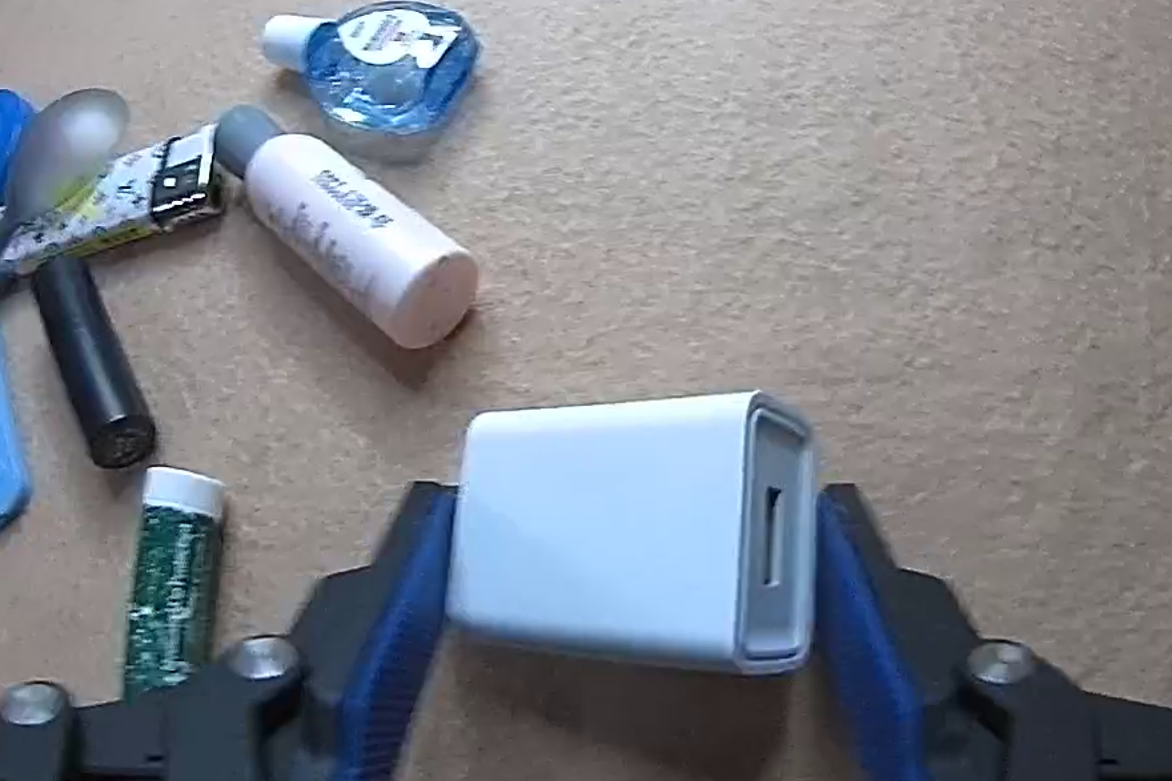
Query: Measure the white charger located at [659, 527] for me, longest side. Use inches. Round it. Reply in plain English.
Result: Roughly 2 inches.
